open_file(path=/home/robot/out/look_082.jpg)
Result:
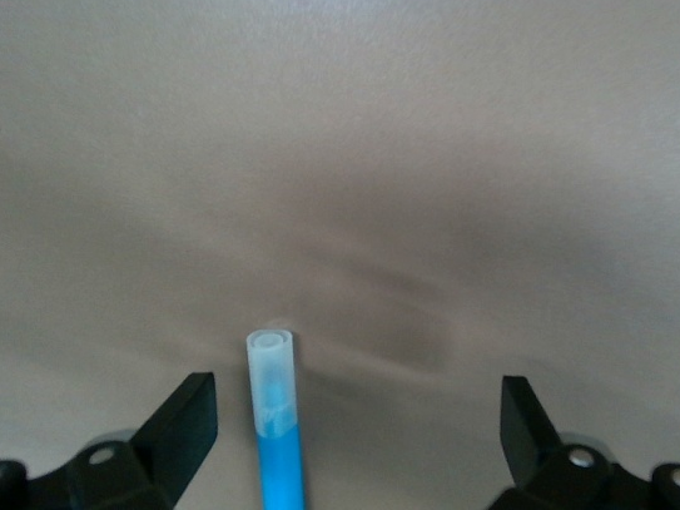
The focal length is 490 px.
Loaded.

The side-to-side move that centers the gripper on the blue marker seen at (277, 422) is 0.03 metres to the left.
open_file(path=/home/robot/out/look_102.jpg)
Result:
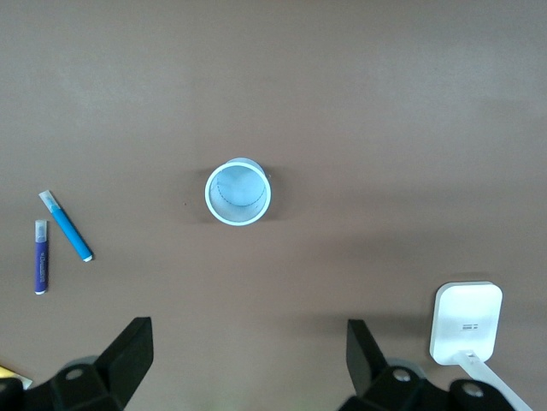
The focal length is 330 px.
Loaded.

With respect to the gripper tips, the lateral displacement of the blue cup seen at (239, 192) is 0.04 metres to the left.
